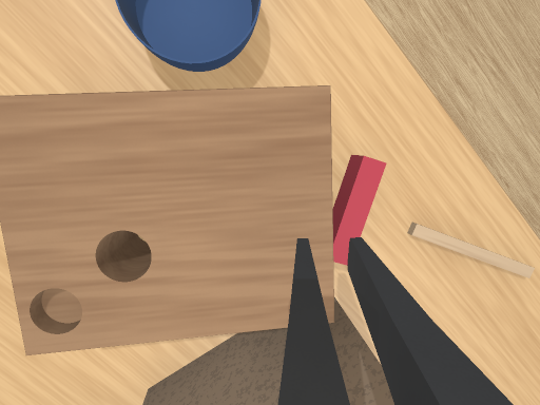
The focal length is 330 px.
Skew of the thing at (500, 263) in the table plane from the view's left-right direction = 21 degrees
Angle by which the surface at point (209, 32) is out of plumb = 90 degrees
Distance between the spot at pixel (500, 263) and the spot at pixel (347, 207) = 15 centimetres
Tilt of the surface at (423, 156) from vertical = 90 degrees
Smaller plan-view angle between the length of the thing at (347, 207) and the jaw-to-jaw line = 72 degrees
